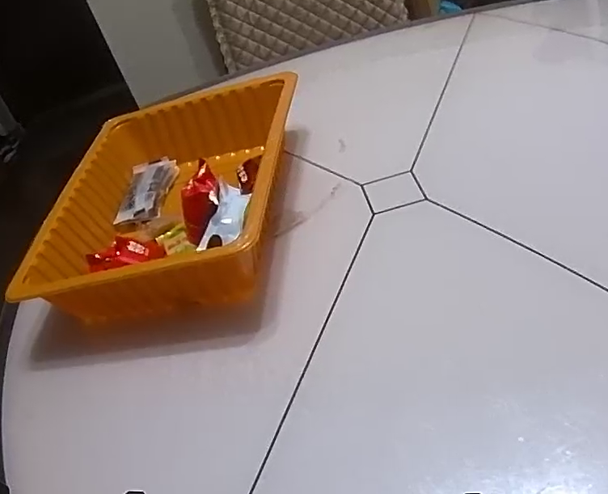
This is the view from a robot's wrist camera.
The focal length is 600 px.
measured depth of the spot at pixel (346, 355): 0.390 m.
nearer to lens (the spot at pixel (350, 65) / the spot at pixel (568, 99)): The spot at pixel (568, 99).
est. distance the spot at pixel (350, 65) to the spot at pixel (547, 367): 0.497 m.
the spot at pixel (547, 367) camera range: 0.340 m.
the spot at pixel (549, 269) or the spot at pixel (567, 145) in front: The spot at pixel (549, 269).
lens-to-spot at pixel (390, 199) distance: 0.502 m.
